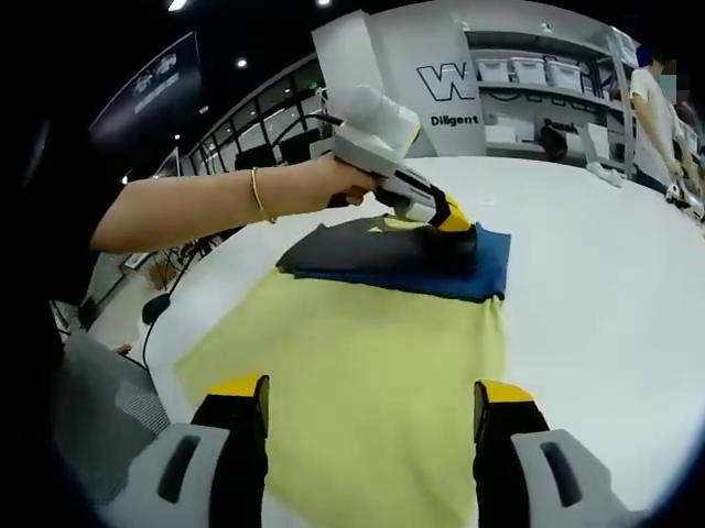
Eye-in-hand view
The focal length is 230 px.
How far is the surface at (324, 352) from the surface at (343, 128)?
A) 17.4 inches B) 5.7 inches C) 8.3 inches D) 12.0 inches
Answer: C
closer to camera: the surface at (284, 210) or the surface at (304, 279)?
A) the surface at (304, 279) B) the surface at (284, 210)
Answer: B
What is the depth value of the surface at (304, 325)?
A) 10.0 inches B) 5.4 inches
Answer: A
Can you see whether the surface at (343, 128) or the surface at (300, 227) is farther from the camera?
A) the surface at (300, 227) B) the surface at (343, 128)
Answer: A
